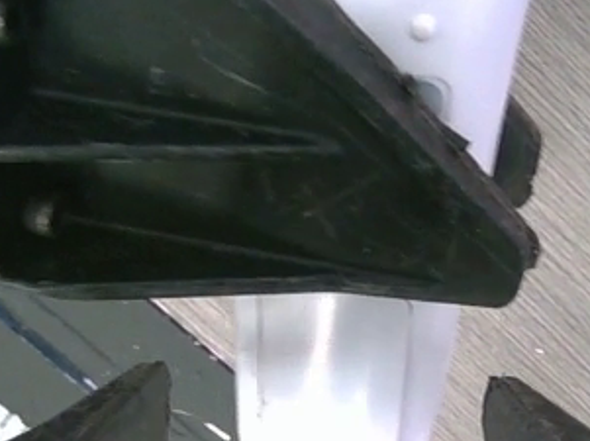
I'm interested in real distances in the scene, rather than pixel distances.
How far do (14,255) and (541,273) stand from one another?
23.1cm

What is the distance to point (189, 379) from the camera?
35.5 cm

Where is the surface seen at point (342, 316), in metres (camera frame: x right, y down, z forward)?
(0.008, 0.017, 0.135)

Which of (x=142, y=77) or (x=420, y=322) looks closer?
(x=142, y=77)

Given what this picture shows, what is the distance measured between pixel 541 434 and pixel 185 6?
0.243 feet

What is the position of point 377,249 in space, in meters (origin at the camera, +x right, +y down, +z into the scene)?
(0.012, 0.005, 0.115)

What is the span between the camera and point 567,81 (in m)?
0.274

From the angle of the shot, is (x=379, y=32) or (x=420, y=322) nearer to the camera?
(x=379, y=32)

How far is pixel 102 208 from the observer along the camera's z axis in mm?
122

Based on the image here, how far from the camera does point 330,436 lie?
0.491 feet

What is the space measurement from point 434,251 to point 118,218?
0.161 feet

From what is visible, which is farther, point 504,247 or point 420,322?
point 420,322

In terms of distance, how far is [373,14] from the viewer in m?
0.104

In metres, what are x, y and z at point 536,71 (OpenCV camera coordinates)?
(0.086, -0.053, 0.275)

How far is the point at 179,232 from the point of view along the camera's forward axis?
12.1 centimetres

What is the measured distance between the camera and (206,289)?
119 millimetres

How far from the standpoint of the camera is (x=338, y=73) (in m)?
0.097

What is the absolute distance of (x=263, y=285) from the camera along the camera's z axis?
119 mm

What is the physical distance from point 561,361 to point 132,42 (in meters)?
0.257

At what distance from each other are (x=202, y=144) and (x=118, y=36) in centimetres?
1.7

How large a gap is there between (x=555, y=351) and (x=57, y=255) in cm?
24.3
